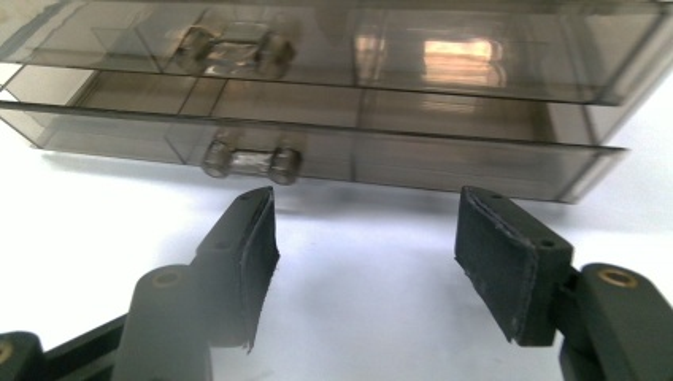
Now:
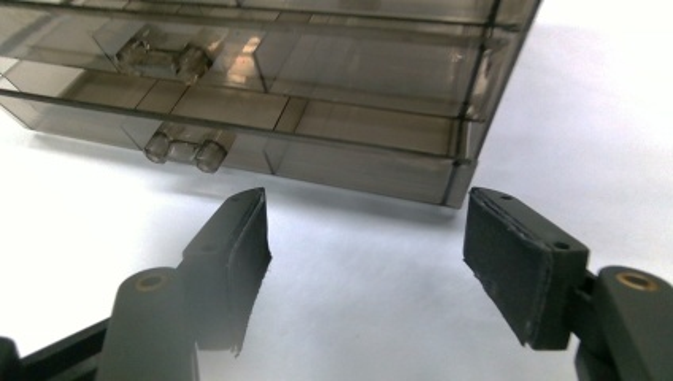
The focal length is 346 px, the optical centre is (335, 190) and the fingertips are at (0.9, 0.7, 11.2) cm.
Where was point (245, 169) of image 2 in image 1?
[322, 177]
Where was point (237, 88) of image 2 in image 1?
[317, 82]
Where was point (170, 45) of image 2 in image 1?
[241, 34]
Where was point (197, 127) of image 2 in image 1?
[265, 132]
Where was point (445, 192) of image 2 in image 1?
[564, 187]
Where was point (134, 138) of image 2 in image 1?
[178, 150]
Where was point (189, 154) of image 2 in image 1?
[260, 165]
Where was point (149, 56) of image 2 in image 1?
[216, 48]
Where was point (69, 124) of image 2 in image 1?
[89, 138]
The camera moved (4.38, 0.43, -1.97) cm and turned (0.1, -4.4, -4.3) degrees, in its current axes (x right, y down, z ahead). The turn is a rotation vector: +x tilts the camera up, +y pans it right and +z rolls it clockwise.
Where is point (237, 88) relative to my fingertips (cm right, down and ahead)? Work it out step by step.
In image 1: (317, 82)
Lens distortion: small
Without the rotation = (317, 82) rotated by (-0.1, 4.4, 4.3) degrees = (352, 83)
Parallax in x = 352 - 237 = 115 px
Pixels from centre = 352 - 335 = 17 px
Depth = (focal length * move right - pixels from centre * move ahead) / parallax = (346 * 4.38 - 17 * (-1.97)) / 115 = (1515.48 - (-33.49)) / 115 = 1548.97 / 115 = 13.5 cm
Right of the camera = (x - centre x) * depth / focal length = (237 - 335) * 13.5 / 346 = -3.8 cm
Down from the camera = (y - centre y) * depth / focal length = (88 - 190) * 13.5 / 346 = -4.0 cm
From the fingertips = (right, down, depth) - fingertips = (-3.8, -4.0, 13.5) - (0.9, 0.7, 11.2) = (-4.7, -4.7, 2.3) cm
Between the fingers? no
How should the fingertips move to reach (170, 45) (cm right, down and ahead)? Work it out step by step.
In image 1: (241, 34)
Lens distortion: small
Without the rotation = (241, 34) rotated by (-0.1, 4.4, 4.3) degrees = (281, 32)
Parallax in x = 281 - 170 = 111 px
Pixels from centre = 281 - 335 = -54 px
Depth = (focal length * move right - pixels from centre * move ahead) / parallax = (346 * 4.38 - (-54) * (-1.97)) / 111 = (1515.48 - 106.38) / 111 = 1409.1 / 111 = 12.7 cm
Right of the camera = (x - centre x) * depth / focal length = (170 - 335) * 12.7 / 346 = -6.1 cm
Down from the camera = (y - centre y) * depth / focal length = (45 - 190) * 12.7 / 346 = -5.3 cm
From the fingertips = (right, down, depth) - fingertips = (-6.1, -5.3, 12.7) - (0.9, 0.7, 11.2) = (-7.0, -6.0, 1.5) cm
Between the fingers? no
